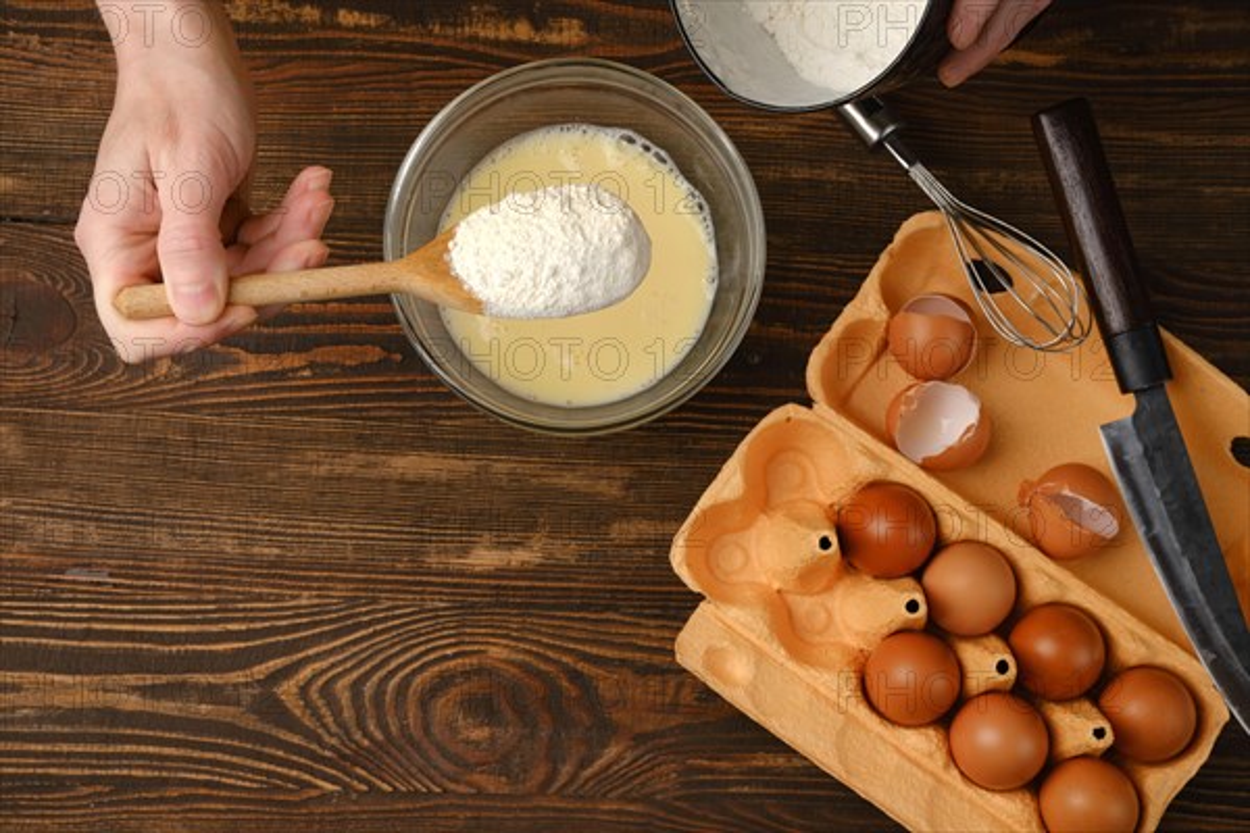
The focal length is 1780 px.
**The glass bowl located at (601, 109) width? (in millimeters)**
Just about 164 mm.

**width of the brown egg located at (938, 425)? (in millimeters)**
Something like 46 mm.

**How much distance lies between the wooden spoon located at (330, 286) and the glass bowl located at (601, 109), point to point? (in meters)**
Roughly 0.161 m.

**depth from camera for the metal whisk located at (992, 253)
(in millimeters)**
Close to 802 mm.

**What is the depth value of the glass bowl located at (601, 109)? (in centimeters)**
The camera is 78.8 cm from the glass bowl located at (601, 109).

